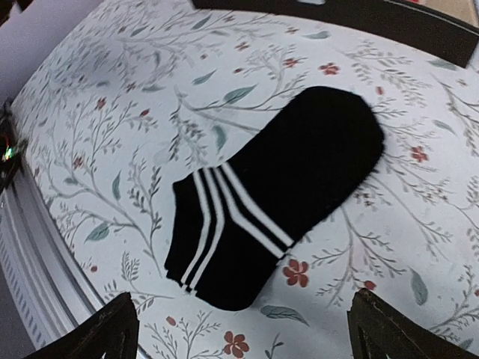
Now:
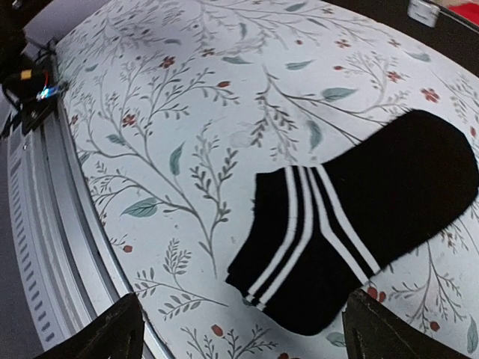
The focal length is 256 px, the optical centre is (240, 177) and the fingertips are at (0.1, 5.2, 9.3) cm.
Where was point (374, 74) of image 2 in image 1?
[271, 66]
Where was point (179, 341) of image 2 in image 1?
[146, 336]
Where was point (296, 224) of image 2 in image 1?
[210, 217]
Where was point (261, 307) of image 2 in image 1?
[194, 293]
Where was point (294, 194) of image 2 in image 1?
[203, 192]
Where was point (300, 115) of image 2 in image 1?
[207, 123]
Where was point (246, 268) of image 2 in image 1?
[177, 263]
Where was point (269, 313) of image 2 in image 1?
[202, 297]
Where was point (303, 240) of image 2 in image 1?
[218, 230]
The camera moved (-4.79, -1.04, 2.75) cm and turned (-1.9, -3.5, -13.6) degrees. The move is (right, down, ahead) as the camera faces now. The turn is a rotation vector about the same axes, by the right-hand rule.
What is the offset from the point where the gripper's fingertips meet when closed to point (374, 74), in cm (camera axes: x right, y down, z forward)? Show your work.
Match in image 1: (271, 66)
Lens distortion: too large to triangulate
Depth ≈ 18.4 cm
Right of the camera ≈ 11.3 cm
Down from the camera ≈ -8.8 cm
Offset = (right, down, depth) - fingertips = (11.3, -8.8, 18.4) - (0.1, 5.2, 9.3) = (11.2, -14.0, 9.1) cm
Between the fingers? no
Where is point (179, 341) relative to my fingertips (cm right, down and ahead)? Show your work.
Match in image 1: (146, 336)
Lens distortion: too large to triangulate
Depth ≈ 13.8 cm
Right of the camera ≈ -3.9 cm
Down from the camera ≈ 10.5 cm
Offset = (right, down, depth) - fingertips = (-3.9, 10.5, 13.8) - (0.1, 5.2, 9.3) = (-4.0, 5.3, 4.5) cm
Between the fingers? no
